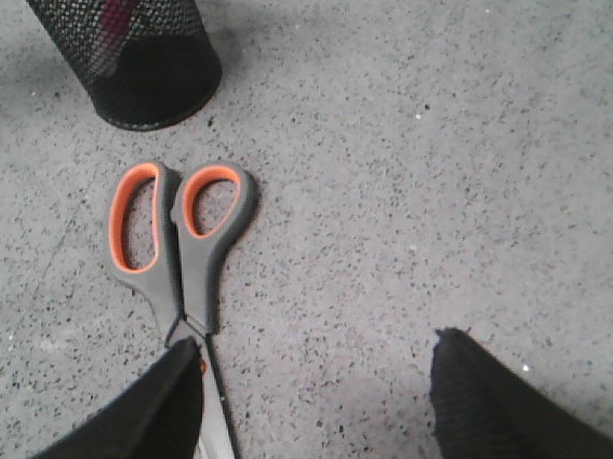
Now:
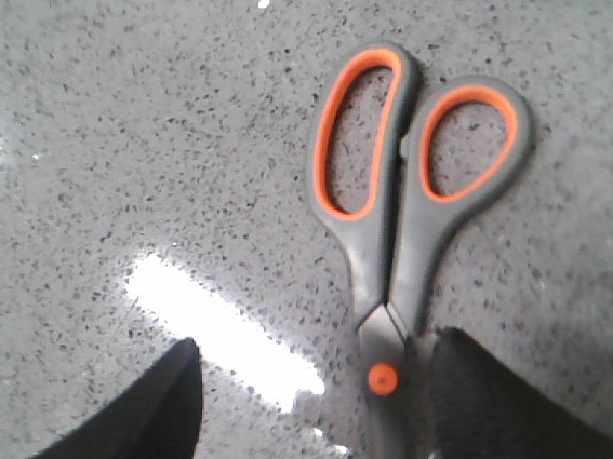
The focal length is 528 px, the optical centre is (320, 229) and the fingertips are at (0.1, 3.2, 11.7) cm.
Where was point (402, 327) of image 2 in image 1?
[201, 329]
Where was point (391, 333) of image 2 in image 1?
[194, 336]
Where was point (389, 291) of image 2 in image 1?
[185, 308]
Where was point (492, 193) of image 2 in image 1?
[237, 222]
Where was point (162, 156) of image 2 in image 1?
out of view
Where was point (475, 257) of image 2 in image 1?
[242, 269]
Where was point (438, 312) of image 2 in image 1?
[226, 313]
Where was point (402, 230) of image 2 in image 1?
[183, 264]
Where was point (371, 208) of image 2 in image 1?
[157, 257]
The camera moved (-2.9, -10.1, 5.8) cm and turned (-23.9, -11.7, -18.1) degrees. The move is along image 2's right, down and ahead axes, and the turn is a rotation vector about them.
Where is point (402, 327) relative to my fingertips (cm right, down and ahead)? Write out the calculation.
In image 1: (201, 329)
Lens distortion: small
Corrected for the turn = (201, 329) rotated by (23.9, 11.7, 18.1) degrees = (320, 84)
Parallax in y = 84 - 327 = -243 px
Pixels from centre = 84 - 229 = -145 px
Depth = (focal length × move down - pixels from centre × move ahead) / parallax = (528 × (-10.1) - (-145) × 5.8) / (-243) = (-5332.8 - (-841)) / (-243) = -4491.8 / (-243) = 18.5 cm
Right of the camera = (x - centre x) × depth / focal length = (402 - 320) × 18.5 / 528 = 2.9 cm
Down from the camera = (y - centre y) × depth / focal length = (327 - 229) × 18.5 / 528 = 3.4 cm
From the fingertips = (right, down, depth) - fingertips = (2.9, 3.4, 18.5) - (0.1, 3.2, 11.7) = (2.8, 0.2, 6.8) cm
Would closing now pinch that exact spot? no
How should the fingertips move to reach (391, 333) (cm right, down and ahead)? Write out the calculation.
In image 1: (194, 336)
Lens distortion: small
Corrected for the turn = (194, 336) rotated by (23.9, 11.7, 18.1) degrees = (311, 88)
Parallax in y = 88 - 333 = -245 px
Pixels from centre = 88 - 229 = -141 px
Depth = (focal length × move down - pixels from centre × move ahead) / parallax = (528 × (-10.1) - (-141) × 5.8) / (-245) = (-5332.8 - (-817.8)) / (-245) = -4515 / (-245) = 18.4 cm
Right of the camera = (x - centre x) × depth / focal length = (391 - 320) × 18.4 / 528 = 2.5 cm
Down from the camera = (y - centre y) × depth / focal length = (333 - 229) × 18.4 / 528 = 3.6 cm
From the fingertips = (right, down, depth) - fingertips = (2.5, 3.6, 18.4) - (0.1, 3.2, 11.7) = (2.4, 0.4, 6.7) cm
Would closing now pinch that exact spot? no
